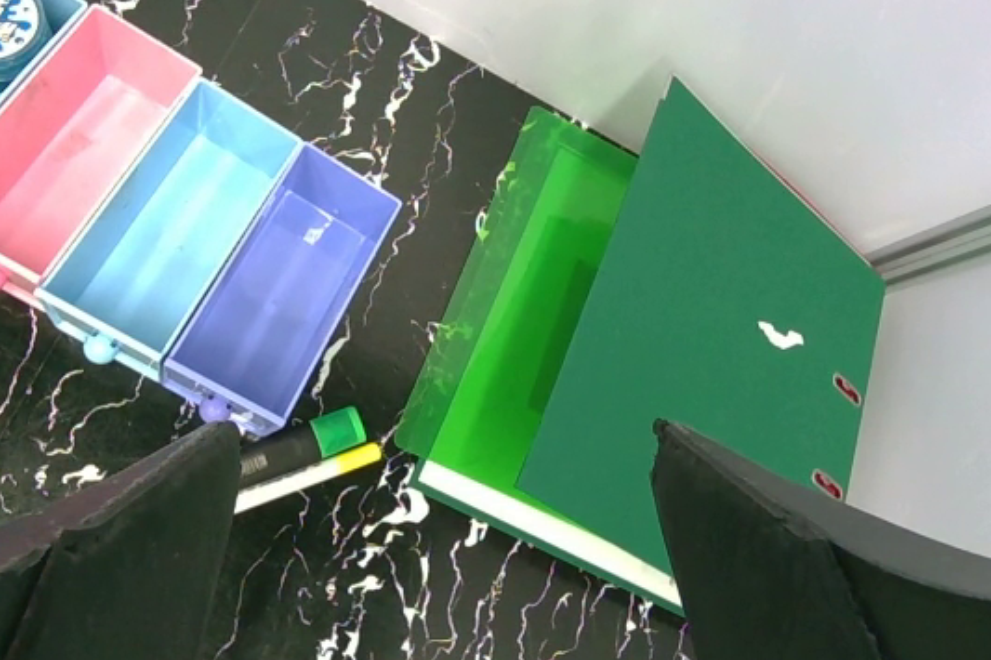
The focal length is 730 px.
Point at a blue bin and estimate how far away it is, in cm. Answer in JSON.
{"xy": [132, 277], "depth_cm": 47.3}
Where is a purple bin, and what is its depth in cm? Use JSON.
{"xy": [244, 357], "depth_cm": 48.6}
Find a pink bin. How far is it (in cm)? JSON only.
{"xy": [17, 196], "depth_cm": 46.0}
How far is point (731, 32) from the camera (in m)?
0.50
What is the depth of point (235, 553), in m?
0.46
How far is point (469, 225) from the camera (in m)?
0.57
